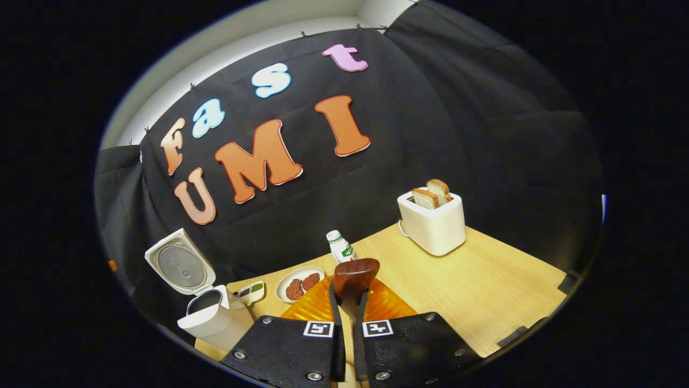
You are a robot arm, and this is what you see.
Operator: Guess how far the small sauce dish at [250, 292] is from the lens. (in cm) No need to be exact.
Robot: 54cm from the camera.
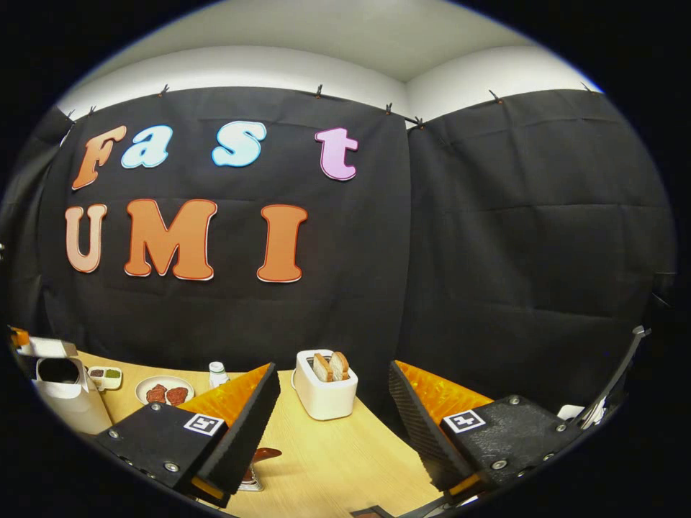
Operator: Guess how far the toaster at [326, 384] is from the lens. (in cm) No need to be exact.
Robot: 44cm from the camera.
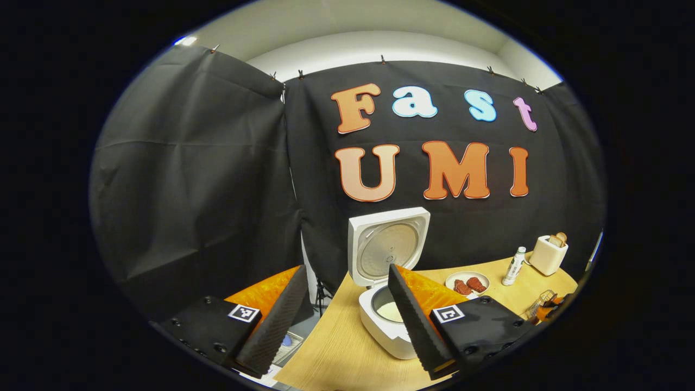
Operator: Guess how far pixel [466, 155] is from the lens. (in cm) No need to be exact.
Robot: 65cm from the camera.
